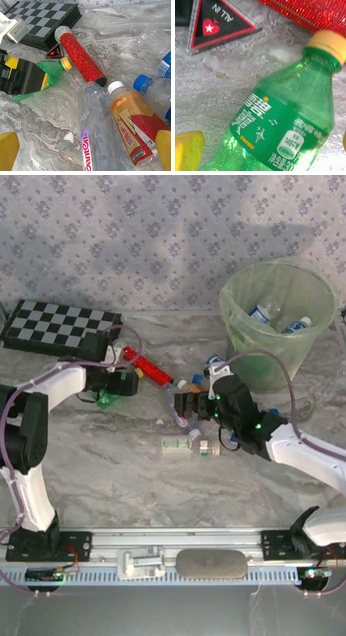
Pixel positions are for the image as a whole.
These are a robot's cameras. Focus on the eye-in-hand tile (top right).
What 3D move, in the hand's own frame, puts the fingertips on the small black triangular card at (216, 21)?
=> Left by 2.0 in, up by 2.8 in, forward by 2.5 in
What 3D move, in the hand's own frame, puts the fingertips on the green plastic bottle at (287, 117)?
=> Right by 0.3 in, up by 0.9 in, back by 0.3 in
